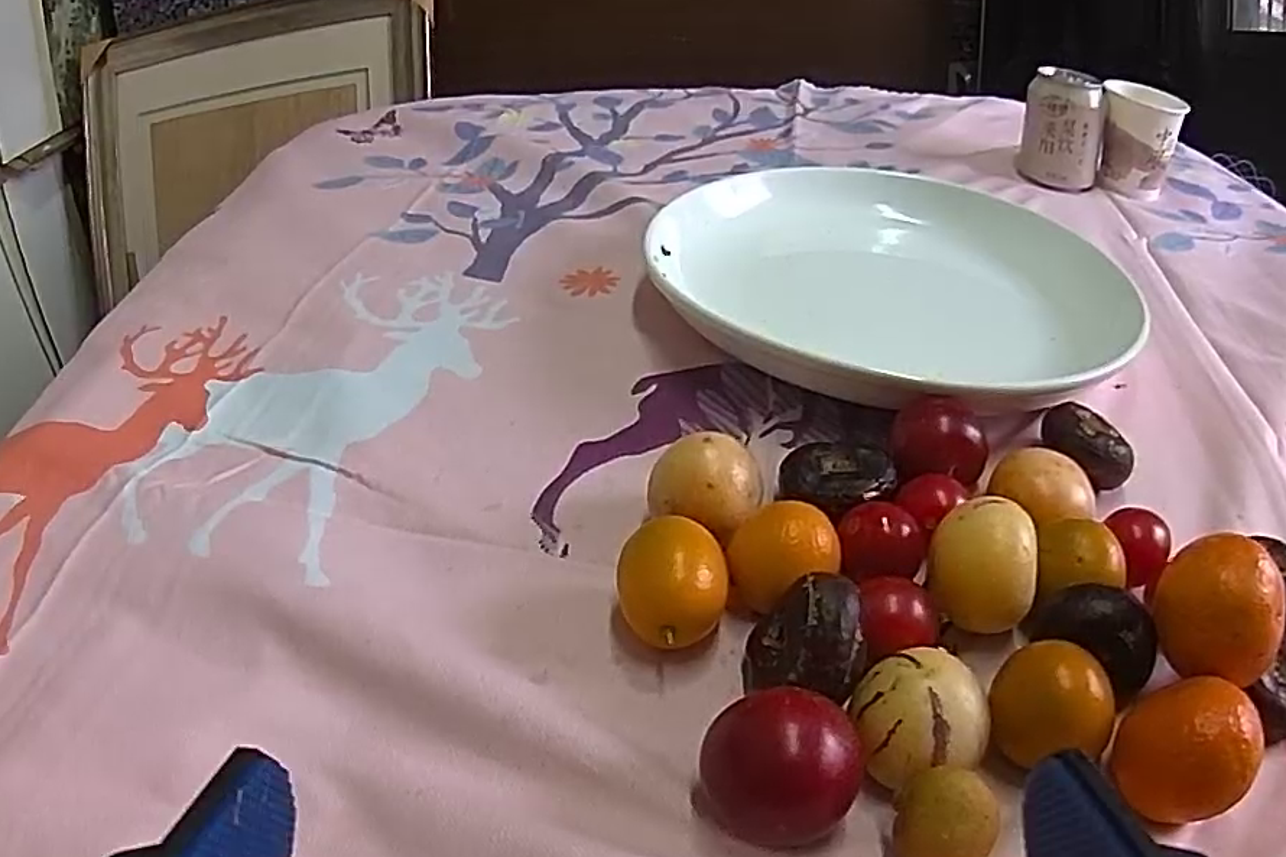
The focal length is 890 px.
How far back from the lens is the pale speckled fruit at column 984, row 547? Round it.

26 centimeters

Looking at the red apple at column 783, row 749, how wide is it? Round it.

4 centimeters

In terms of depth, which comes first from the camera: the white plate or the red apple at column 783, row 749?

The red apple

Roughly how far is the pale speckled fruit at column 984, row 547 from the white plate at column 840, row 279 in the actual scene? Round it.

24 centimeters

